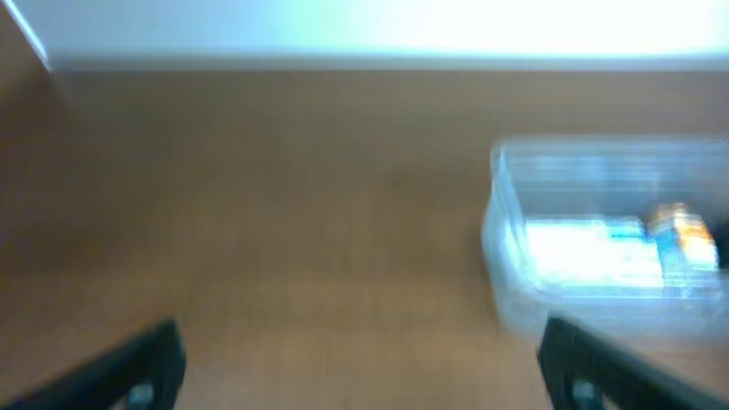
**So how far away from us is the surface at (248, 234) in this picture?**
36.6 cm

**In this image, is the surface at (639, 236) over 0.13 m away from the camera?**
yes

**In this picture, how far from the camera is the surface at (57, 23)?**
58.5 cm

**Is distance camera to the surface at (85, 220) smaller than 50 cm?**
yes

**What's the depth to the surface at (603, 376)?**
7.1 cm

